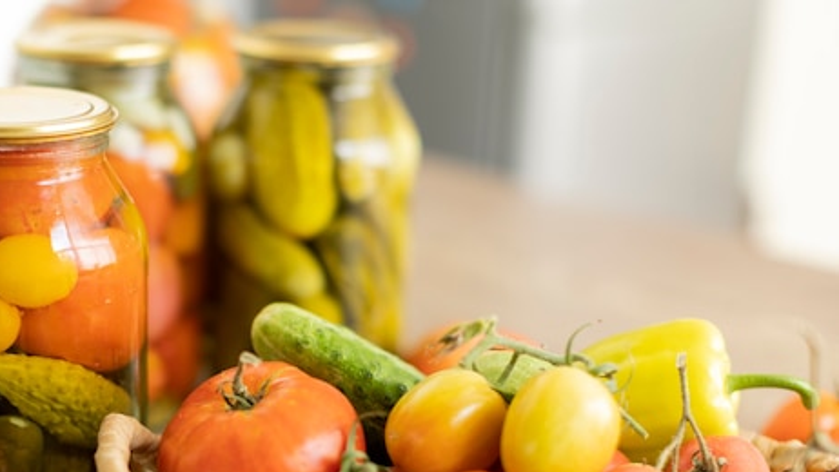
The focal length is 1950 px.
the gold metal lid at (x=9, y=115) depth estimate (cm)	77.6
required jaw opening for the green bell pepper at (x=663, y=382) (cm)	6.2
